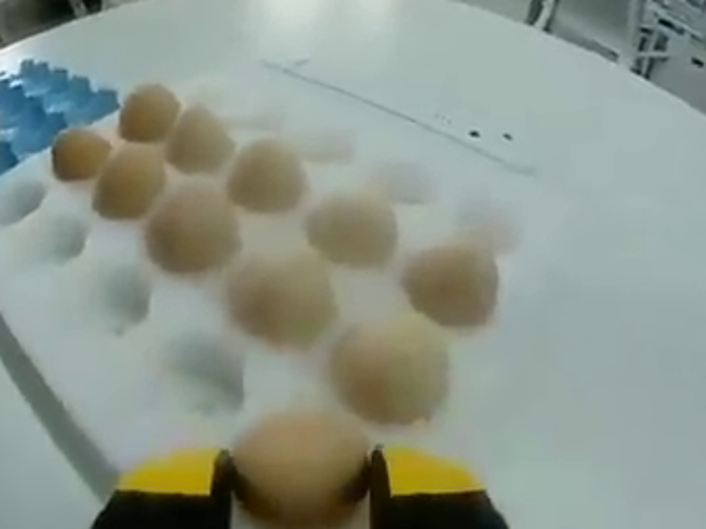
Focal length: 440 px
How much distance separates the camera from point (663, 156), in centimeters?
The depth is 39 centimeters.
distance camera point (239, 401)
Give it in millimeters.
The camera is 137 millimeters from point (239, 401).
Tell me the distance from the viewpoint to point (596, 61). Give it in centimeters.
Somewhere near 63 centimeters.
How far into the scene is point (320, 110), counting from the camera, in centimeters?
Point (320, 110) sits about 34 centimeters away.
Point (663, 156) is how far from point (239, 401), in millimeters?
499 millimeters or so.
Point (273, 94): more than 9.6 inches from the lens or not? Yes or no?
yes
